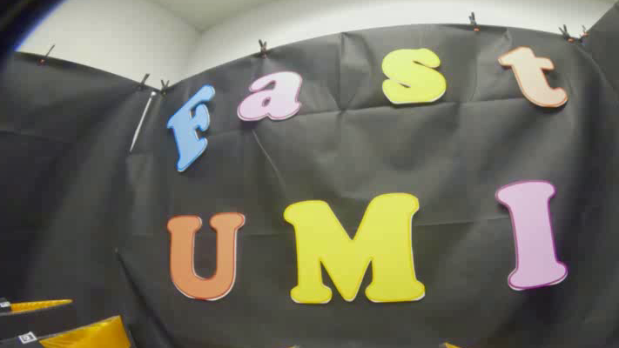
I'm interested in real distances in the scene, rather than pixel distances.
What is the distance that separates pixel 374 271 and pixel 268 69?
0.895 metres

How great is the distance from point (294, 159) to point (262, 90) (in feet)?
1.185

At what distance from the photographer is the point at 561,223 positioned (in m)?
0.458

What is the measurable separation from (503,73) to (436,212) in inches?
22.21

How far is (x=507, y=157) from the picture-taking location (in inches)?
23.12

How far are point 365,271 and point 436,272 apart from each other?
0.575ft

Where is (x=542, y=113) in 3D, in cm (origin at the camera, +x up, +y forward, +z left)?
(24.3, 56.4, -62.5)

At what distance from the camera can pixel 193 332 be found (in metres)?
0.699

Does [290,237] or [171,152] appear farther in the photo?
[171,152]

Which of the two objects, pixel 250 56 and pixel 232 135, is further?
pixel 250 56

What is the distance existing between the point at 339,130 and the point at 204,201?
48.9 cm

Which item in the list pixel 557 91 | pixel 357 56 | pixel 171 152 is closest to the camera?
pixel 557 91

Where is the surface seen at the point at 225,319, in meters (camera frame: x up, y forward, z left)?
(-0.457, 0.685, 0.271)

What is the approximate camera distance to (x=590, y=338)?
303mm

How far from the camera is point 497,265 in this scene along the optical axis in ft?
1.660

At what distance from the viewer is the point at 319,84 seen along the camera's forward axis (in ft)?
2.922

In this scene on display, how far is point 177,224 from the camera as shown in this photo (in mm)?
858

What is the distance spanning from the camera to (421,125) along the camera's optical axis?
709mm

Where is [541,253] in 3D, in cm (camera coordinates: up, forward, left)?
(-18.7, 45.5, -53.5)

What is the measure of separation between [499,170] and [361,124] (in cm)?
40.2

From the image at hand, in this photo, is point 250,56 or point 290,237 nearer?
point 290,237

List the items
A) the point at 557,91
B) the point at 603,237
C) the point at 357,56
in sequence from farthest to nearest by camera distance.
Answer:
1. the point at 357,56
2. the point at 557,91
3. the point at 603,237

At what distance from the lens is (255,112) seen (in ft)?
3.043
